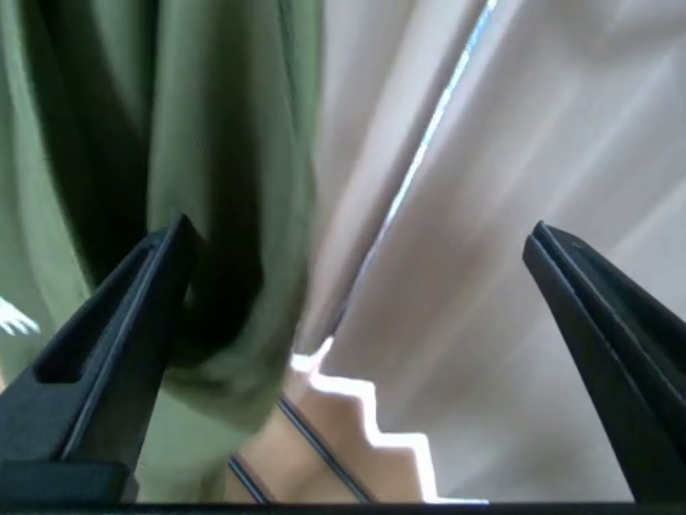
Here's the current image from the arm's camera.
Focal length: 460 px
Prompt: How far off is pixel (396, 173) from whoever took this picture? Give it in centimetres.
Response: About 68.8 cm.

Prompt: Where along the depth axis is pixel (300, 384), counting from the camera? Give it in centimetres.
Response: Roughly 108.8 cm from the viewpoint.

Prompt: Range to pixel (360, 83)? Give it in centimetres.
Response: It's roughly 62.8 cm from the lens.

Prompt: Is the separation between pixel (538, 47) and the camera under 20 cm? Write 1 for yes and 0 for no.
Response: 0

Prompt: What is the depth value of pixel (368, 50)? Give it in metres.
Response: It's 0.586 m away.

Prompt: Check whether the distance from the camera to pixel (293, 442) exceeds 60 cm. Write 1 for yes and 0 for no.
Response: 1

